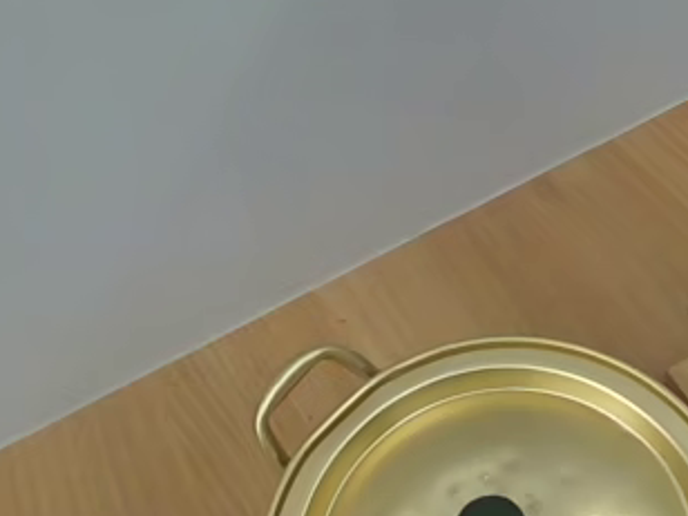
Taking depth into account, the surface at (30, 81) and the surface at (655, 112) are 32.0cm apart.
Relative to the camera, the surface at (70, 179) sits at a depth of 36.5cm.
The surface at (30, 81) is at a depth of 32.9cm.
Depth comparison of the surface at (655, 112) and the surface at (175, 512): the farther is the surface at (655, 112).
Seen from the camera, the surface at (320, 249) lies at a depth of 45.1cm.
